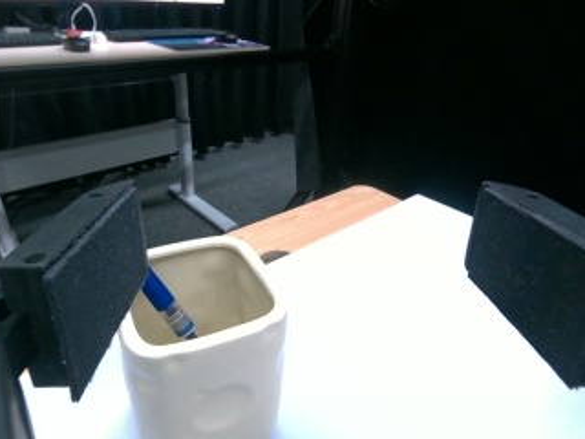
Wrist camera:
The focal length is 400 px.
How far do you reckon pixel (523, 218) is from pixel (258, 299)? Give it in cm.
16.6 cm
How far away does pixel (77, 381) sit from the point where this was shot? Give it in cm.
7.0 cm
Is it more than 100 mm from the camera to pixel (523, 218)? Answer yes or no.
no
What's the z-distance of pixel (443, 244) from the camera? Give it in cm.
45.8 cm
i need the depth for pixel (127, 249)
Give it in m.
0.092 m
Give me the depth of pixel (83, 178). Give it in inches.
74.4 in
